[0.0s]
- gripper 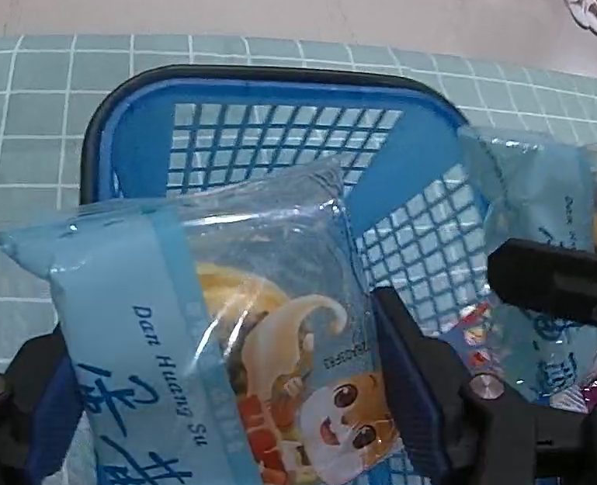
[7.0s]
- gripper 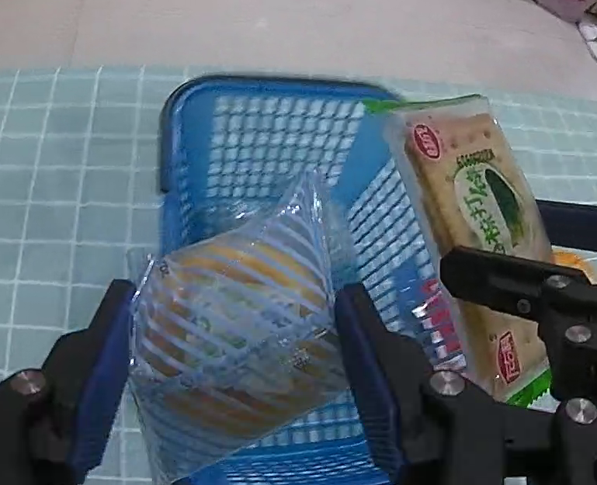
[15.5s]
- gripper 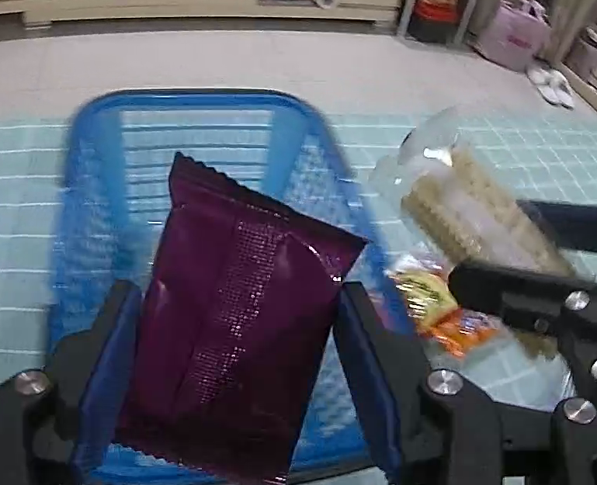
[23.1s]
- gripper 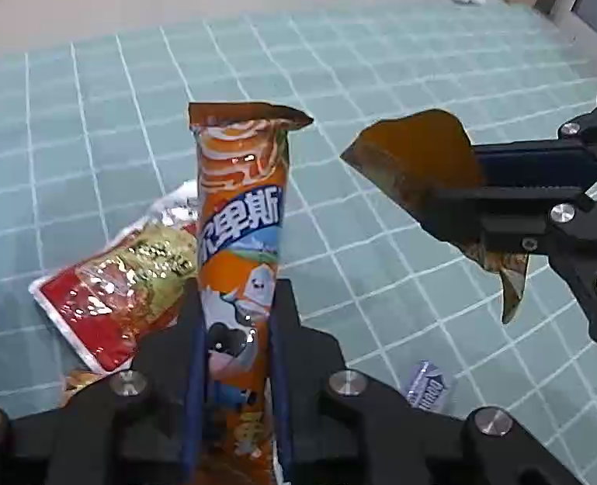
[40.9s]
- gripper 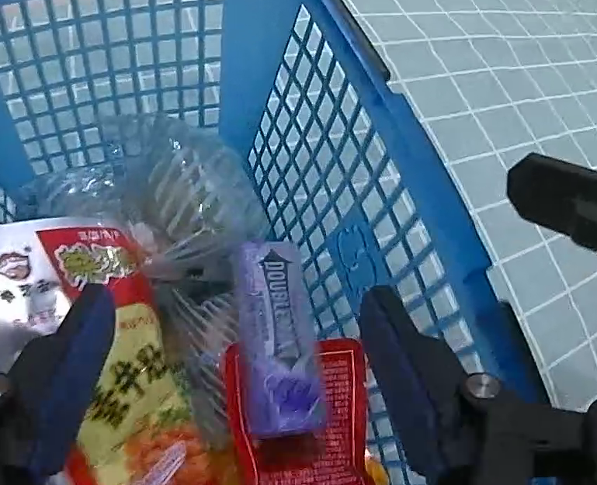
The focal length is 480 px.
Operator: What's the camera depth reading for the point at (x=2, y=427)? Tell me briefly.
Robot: 6.5 cm.
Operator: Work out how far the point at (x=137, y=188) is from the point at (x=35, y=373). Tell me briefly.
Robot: Somewhere around 12.8 cm.
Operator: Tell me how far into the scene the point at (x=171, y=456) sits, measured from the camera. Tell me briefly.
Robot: About 14.2 cm from the camera.
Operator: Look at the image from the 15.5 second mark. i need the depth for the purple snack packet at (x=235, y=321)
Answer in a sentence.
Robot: I'd say 11.3 cm.
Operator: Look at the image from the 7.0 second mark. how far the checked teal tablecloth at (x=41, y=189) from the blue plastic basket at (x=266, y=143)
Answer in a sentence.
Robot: My estimate is 19.5 cm.
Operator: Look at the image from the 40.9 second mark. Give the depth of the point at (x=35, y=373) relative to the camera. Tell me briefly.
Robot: Roughly 7.8 cm.
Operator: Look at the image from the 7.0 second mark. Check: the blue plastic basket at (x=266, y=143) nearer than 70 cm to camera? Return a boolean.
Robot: true
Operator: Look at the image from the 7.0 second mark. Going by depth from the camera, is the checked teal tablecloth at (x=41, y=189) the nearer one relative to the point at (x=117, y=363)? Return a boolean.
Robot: false
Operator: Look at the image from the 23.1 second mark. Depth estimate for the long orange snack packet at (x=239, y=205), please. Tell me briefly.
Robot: Approximately 10.2 cm.
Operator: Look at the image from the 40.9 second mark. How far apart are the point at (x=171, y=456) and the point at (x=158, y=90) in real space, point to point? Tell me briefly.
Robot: Close to 16.4 cm.
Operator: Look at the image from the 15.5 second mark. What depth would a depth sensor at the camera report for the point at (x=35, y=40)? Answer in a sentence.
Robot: Its depth is about 123.7 cm.
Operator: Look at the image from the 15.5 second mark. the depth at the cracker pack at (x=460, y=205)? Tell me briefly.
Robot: Roughly 15.9 cm.
